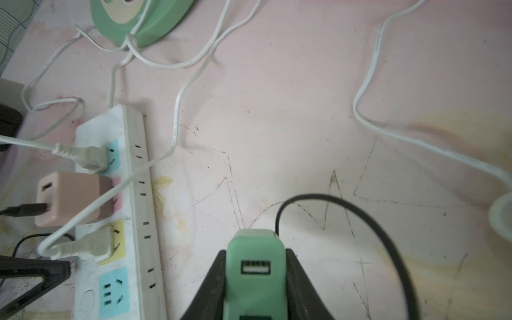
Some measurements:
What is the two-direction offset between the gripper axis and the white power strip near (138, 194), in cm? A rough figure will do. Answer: 12 cm to the left, then 3 cm down
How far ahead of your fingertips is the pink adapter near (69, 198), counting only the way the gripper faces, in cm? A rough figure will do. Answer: 6 cm
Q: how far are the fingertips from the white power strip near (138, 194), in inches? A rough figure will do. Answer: 6 in
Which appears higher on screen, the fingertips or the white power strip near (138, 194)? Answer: the white power strip near (138, 194)
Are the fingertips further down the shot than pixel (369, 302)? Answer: no
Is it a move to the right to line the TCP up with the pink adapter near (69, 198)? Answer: no
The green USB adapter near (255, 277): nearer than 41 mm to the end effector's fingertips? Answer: yes
